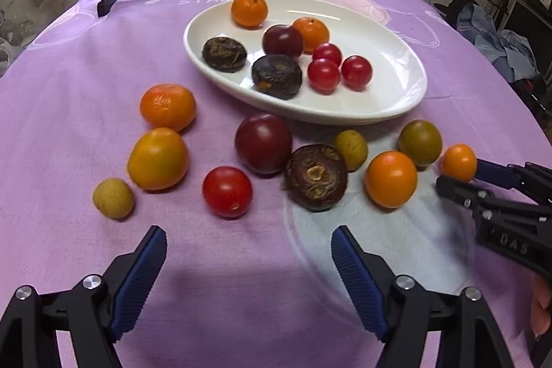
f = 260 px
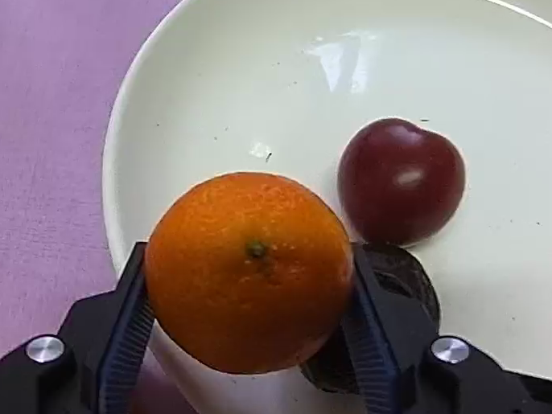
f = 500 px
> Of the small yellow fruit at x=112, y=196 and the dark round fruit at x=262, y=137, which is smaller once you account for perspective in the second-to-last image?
The small yellow fruit.
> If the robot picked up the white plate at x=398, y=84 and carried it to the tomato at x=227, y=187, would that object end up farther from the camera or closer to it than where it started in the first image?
Closer.
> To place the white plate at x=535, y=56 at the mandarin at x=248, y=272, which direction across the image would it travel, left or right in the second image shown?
Left.
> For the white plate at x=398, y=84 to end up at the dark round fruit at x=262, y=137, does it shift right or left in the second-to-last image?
Left.
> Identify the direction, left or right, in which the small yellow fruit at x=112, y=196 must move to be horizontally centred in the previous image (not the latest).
Right.
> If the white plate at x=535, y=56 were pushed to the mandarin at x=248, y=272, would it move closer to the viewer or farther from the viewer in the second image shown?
Closer.
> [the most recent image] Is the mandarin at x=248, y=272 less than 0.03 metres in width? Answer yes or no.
No.
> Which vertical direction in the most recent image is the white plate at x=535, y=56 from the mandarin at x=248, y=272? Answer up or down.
Up.
